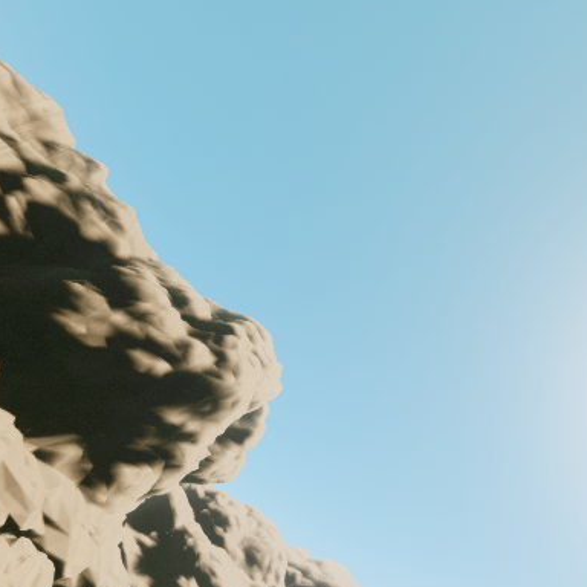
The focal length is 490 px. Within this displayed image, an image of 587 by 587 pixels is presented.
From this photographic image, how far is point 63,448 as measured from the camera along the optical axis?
842 inches

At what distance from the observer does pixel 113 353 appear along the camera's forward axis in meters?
23.5

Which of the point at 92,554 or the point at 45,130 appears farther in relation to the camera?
the point at 45,130

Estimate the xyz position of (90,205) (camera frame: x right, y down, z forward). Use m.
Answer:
(-12.96, -5.42, 32.33)

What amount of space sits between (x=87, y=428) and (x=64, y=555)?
566cm

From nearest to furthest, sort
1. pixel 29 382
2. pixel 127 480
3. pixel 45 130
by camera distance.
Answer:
1. pixel 29 382
2. pixel 127 480
3. pixel 45 130

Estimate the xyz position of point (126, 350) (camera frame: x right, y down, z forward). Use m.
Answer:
(-8.06, 2.88, 23.70)

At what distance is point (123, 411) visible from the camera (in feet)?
78.0

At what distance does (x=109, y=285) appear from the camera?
2560 cm

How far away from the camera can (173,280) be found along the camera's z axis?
3299 cm

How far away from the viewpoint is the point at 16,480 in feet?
59.6

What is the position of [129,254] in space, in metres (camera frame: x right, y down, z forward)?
(-10.53, -2.31, 32.01)

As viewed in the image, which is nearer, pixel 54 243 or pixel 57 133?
pixel 54 243

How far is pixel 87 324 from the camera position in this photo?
2287cm

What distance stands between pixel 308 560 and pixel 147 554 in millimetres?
37244

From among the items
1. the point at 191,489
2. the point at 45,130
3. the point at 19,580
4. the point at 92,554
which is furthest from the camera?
the point at 191,489

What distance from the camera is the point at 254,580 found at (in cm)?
4814

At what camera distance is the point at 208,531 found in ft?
165

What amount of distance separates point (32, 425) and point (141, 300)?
803 cm

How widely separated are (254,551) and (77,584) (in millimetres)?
36731

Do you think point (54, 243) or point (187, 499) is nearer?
point (54, 243)

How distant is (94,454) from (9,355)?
19.3ft

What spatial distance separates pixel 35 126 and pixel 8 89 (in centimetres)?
263
